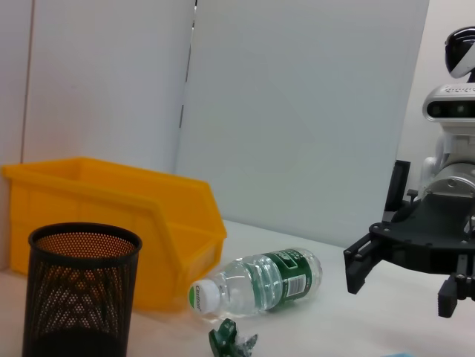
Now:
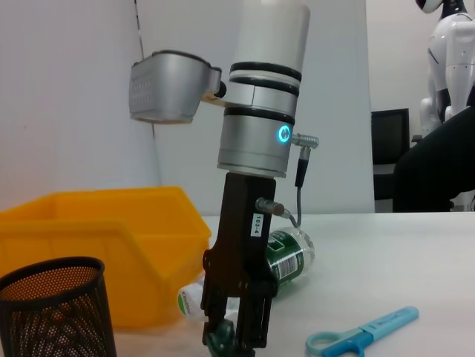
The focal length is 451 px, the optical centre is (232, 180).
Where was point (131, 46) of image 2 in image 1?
[184, 35]
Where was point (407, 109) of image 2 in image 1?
[409, 163]
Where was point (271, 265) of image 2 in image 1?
[282, 281]
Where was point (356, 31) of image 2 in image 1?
[403, 80]
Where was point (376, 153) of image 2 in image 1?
hidden
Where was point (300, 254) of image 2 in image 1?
[310, 278]
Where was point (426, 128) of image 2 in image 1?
[424, 185]
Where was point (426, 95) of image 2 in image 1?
[432, 155]
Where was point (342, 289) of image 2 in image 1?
[341, 321]
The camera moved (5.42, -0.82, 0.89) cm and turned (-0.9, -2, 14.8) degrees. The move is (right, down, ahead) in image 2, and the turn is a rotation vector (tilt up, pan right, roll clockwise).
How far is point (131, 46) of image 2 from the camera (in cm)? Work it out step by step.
Match in image 1: (184, 35)
Lens distortion: small
With the camera's turn undone = (184, 35) rotated by (0.9, 2, -14.8) degrees = (163, 43)
Shift in x = 163 − 131 = 32 px
Pixels from centre = 163 − 232 = -69 px
Depth = (focal length × move right − pixels from centre × move ahead) ÷ shift = (451 × 5.42 − (-69) × 0.89) ÷ 32 = (2444.42 − (-61.41)) ÷ 32 = 2505.83 ÷ 32 = 78.3 cm
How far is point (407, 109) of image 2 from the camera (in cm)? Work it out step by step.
Match in image 1: (409, 163)
Lens distortion: small
With the camera's turn undone = (409, 163) rotated by (0.9, 2, -14.8) degrees = (416, 108)
Shift in x = 416 − 407 = 9 px, too small to triangulate
Estimated depth ≈ 230.7 cm
